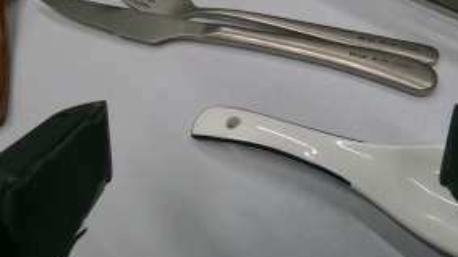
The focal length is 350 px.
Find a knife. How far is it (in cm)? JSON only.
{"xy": [392, 70], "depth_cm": 16.0}
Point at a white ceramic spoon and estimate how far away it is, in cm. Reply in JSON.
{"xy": [390, 172], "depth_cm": 13.0}
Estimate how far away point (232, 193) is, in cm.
13.2
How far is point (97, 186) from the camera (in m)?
0.076
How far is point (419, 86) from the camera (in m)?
0.153
